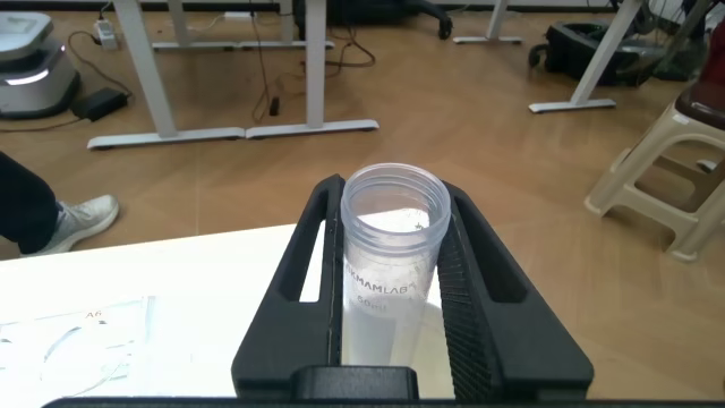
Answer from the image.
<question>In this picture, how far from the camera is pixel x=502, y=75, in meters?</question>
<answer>Maybe 2.268 meters.</answer>
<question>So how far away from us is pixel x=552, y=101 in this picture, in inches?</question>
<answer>81.9 inches, roughly.</answer>
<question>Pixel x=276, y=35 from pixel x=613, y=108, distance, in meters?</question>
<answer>Estimated: 2.097 meters.</answer>
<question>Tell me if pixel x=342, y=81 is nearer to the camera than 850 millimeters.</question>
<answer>No.</answer>
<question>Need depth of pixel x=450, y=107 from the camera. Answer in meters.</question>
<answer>About 1.920 meters from the camera.</answer>
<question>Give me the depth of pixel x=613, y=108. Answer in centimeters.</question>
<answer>About 208.6 centimeters.</answer>
